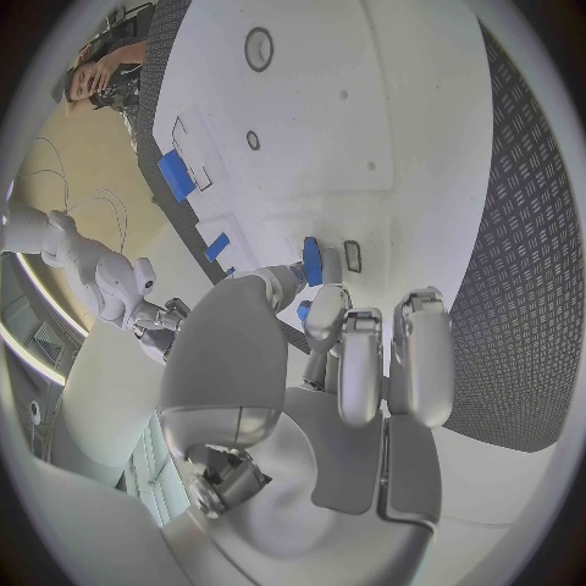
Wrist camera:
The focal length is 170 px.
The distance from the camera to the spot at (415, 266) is 9 centimetres.
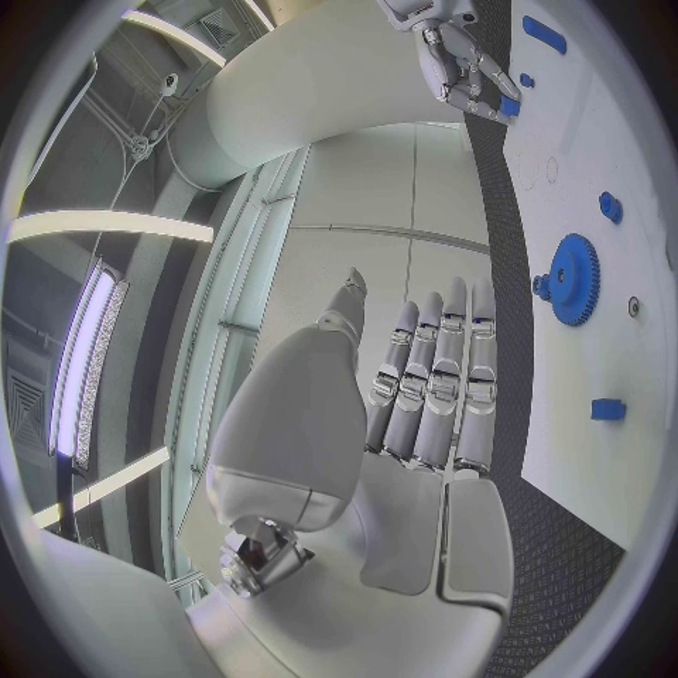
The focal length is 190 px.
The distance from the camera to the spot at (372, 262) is 105 centimetres.
